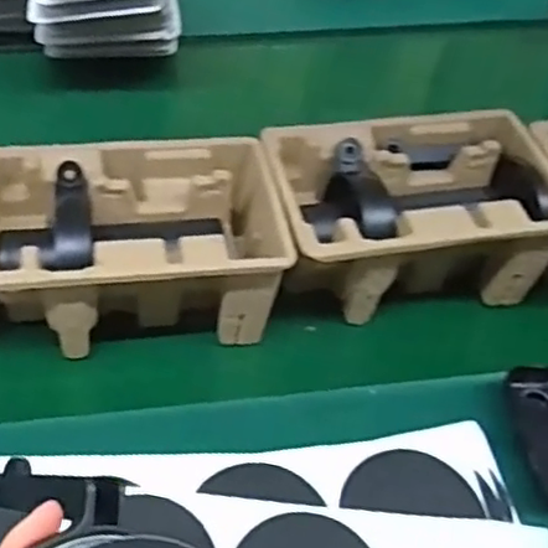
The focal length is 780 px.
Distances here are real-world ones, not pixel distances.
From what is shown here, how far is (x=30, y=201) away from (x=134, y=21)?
33.0 cm

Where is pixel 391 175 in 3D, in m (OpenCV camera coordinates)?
(0.094, -0.081, 0.653)

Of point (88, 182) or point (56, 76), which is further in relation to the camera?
point (56, 76)

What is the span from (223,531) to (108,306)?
0.206 m

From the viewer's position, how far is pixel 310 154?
647 mm

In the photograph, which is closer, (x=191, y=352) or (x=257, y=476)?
(x=257, y=476)

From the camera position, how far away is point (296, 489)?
520mm

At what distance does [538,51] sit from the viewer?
1.185 meters

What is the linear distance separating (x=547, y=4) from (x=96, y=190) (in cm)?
73.0

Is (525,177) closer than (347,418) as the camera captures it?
No

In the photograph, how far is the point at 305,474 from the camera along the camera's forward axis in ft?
1.724

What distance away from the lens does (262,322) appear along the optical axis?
0.612 m

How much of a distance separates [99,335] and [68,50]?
15.75 inches

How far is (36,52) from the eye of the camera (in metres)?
0.862

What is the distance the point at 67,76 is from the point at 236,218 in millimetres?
349

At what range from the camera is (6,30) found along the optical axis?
860 millimetres

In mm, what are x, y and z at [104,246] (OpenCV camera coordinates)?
(-119, -20, 537)

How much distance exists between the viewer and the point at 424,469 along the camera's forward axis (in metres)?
0.534

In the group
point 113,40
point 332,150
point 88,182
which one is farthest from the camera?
point 113,40

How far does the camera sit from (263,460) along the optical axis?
1.759 feet

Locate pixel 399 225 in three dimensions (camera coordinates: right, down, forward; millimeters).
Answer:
(93, -37, 599)

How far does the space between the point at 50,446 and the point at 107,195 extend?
19.4 cm

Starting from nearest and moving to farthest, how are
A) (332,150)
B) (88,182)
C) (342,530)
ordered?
(342,530)
(88,182)
(332,150)
